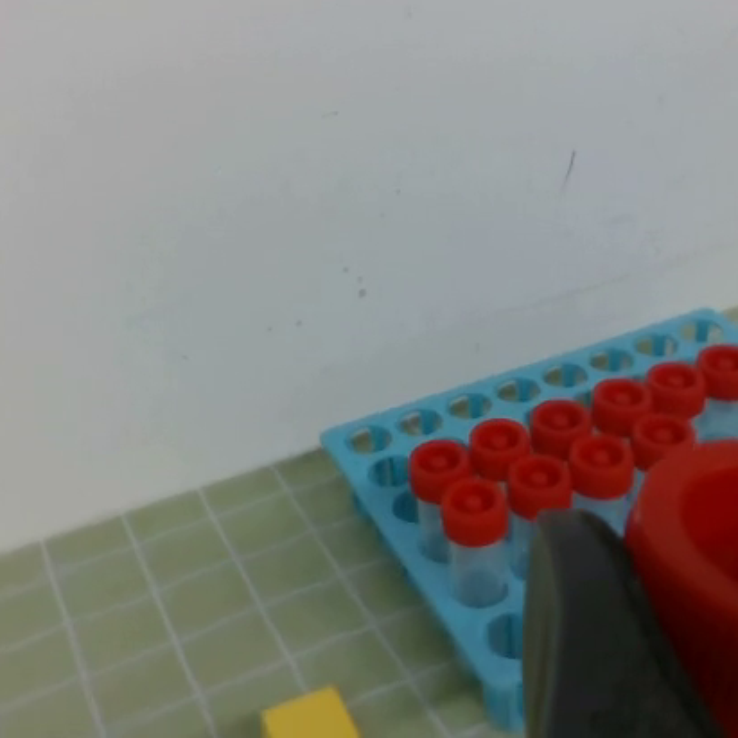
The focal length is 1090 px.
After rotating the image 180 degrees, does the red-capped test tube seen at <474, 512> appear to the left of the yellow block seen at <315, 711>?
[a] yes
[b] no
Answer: a
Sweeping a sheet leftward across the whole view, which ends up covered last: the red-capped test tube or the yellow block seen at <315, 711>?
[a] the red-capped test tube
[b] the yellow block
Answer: b
